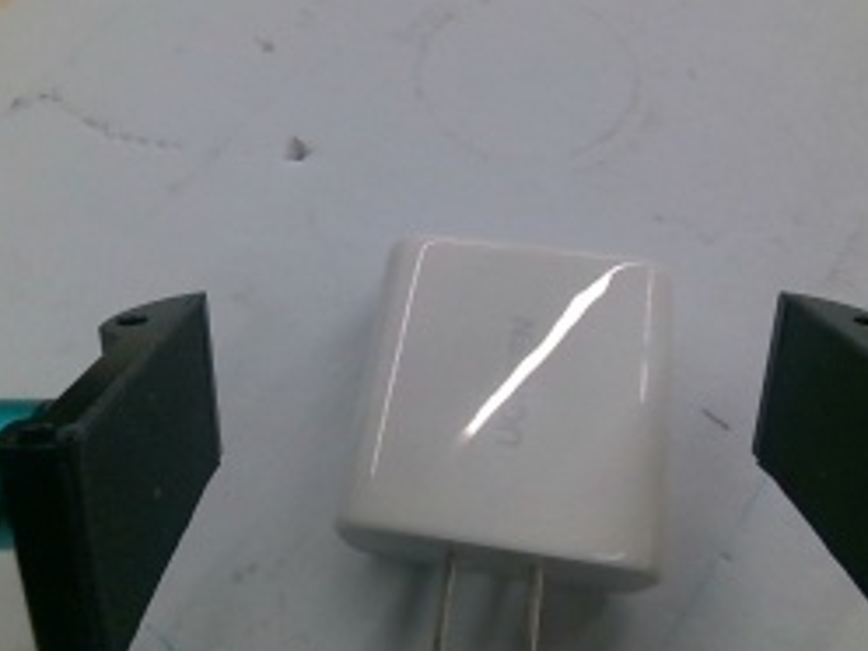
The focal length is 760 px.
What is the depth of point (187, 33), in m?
0.183
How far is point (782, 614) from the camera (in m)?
0.121
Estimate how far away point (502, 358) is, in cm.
11.6
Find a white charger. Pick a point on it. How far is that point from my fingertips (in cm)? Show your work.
Where the fingertips would meet: pixel (485, 382), depth ≈ 11.4 cm
White charger: pixel (512, 414), depth ≈ 11.2 cm
Ahead = object depth − fingertip depth = 11.2 − 11.4 = -0.2 cm
Right of the fingertips ≈ 0.4 cm
Down from the fingertips ≈ 0.5 cm
Total distance = √(ahead² + right² + down²) = √((-0.2)² + 0.4² + 0.5²) = 0.7 cm
